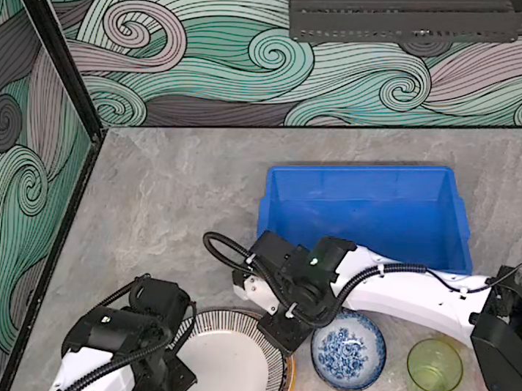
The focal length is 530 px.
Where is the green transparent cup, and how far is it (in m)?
(435, 367), 0.872 m
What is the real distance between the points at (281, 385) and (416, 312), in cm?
33.9
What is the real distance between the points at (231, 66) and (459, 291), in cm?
78.3
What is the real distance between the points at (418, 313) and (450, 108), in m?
0.754
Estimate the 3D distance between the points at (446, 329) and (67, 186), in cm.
93.5
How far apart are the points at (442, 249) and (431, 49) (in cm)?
41.8
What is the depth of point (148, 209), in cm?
109.0
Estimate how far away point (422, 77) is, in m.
1.184
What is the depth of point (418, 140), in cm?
121.6
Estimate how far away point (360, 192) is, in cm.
108.7
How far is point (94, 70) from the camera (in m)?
1.158
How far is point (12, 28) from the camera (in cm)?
96.3
